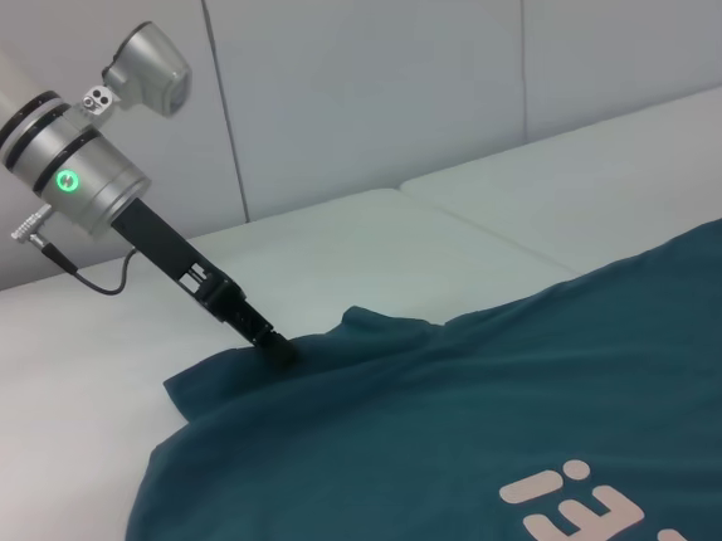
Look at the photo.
**Pick the farther one: the spot at pixel (49, 322) or the spot at pixel (228, 536).
A: the spot at pixel (49, 322)
B: the spot at pixel (228, 536)**
A

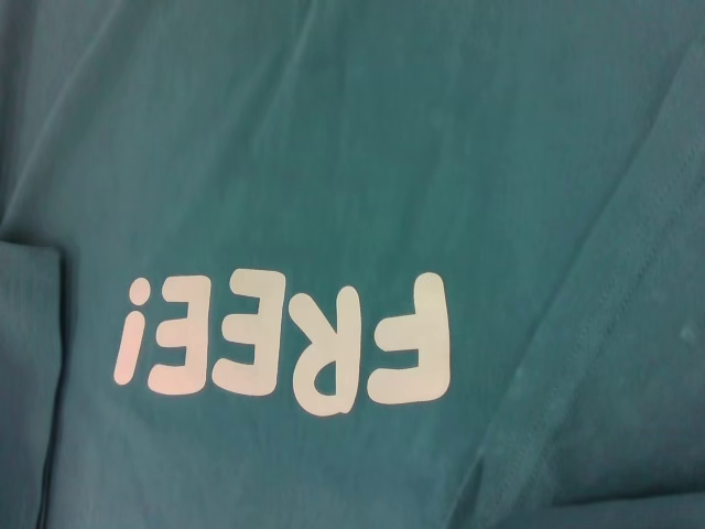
**Pick the farther one: the spot at pixel (325, 147) or the spot at pixel (84, 335).
A: the spot at pixel (325, 147)
B: the spot at pixel (84, 335)**
B

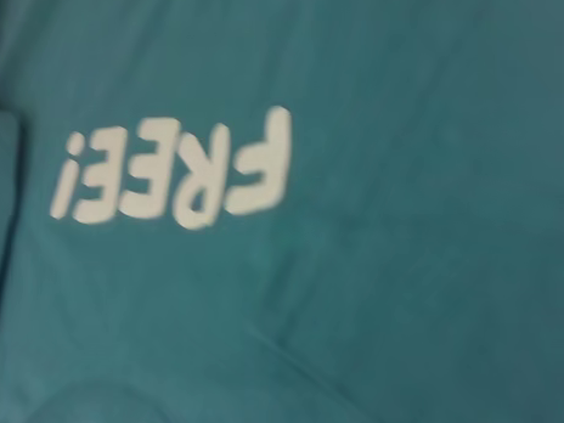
**Pick the farther one: the spot at pixel (253, 179) or the spot at pixel (133, 61).
A: the spot at pixel (133, 61)
B: the spot at pixel (253, 179)**
A

